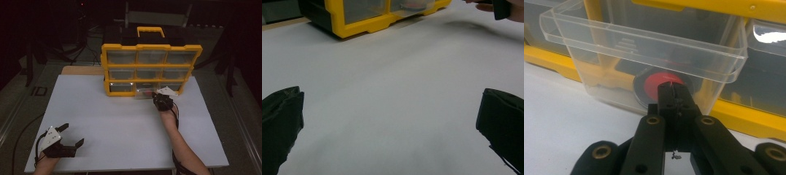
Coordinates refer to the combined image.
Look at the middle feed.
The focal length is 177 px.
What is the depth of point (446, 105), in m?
0.199
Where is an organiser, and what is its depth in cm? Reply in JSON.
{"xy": [363, 28], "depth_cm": 33.8}
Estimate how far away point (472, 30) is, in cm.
38.6
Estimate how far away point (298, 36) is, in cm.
33.6
